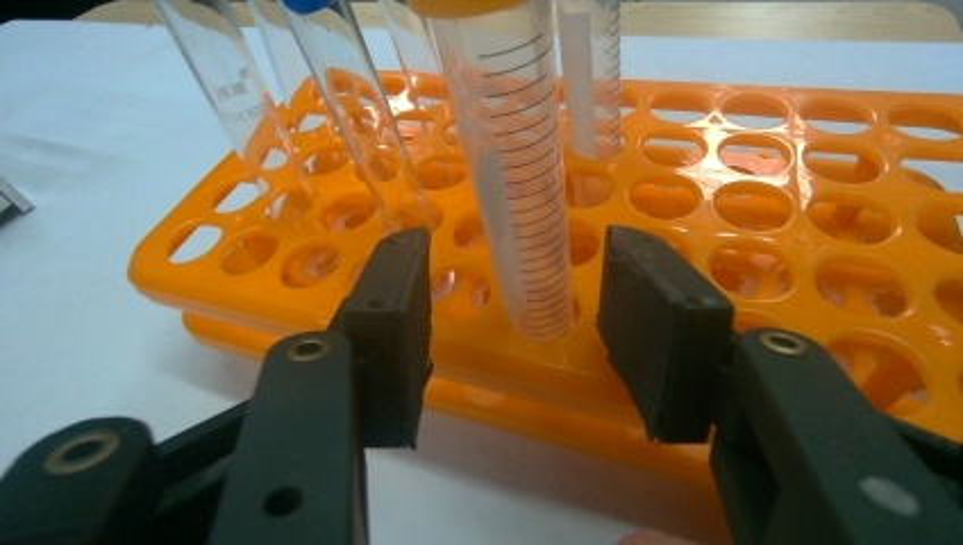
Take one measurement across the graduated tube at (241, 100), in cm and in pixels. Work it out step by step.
Actual span ≈ 1.4 cm
Endpoints: (216, 114), (264, 89)
Apparent span = sqrt((264 - 216)^2 + (114 - 89)^2) = 54 px
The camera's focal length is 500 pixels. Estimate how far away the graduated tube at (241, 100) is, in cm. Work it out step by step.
Distance = focal length * actual span / apparent span = 500 * 1.4 / 54 = 13.0 cm
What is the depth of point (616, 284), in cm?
9.1
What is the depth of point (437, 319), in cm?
12.1
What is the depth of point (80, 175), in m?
0.28
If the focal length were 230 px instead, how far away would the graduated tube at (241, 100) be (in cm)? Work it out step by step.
Distance = focal length * actual span / apparent span = 230 * 1.4 / 54 = 6.0 cm
